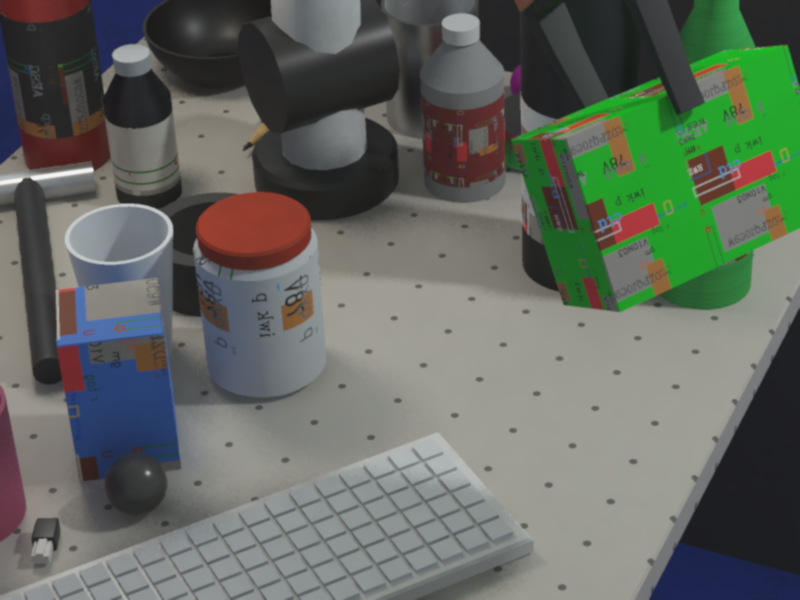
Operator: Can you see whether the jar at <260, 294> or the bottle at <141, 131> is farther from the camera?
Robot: The bottle
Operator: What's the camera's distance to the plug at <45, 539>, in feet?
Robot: Around 4.6 ft
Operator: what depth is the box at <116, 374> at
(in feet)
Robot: Around 4.6 ft
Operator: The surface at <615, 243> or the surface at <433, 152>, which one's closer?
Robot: The surface at <615, 243>
